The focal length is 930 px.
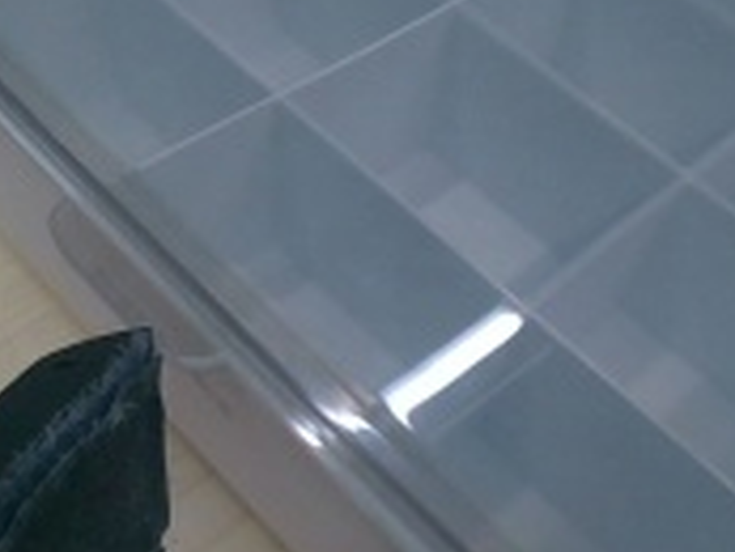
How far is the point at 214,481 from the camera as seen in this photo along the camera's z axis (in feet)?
0.728

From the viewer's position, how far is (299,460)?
0.494 feet

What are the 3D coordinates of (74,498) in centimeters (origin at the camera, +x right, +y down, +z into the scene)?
(-2.4, 1.8, 7.6)

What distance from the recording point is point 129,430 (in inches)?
3.35

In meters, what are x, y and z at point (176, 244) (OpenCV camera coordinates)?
(-0.033, -0.005, 0.163)

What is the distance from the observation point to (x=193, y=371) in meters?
0.176

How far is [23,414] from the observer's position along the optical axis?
0.251 feet

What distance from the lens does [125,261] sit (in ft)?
0.549

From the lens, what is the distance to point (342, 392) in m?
0.149

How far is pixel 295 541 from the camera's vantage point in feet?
0.643

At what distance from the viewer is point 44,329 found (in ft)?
0.800

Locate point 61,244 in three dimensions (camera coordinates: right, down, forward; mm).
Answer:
(-65, -7, 202)
